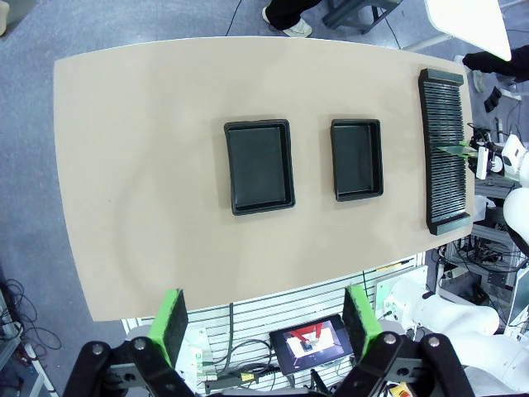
Measure the width of the tray @ <258, 144> from the image. Reply in plain English.
13.2 centimetres wide.
How far does the camera sit from the tray @ <258, 144>? Reply in plain English.
Roughly 63.0 centimetres.
How long would the tray @ <258, 144> be if I held it up to a ruler? Reply in plain English.
Best guess, 18.9 centimetres.
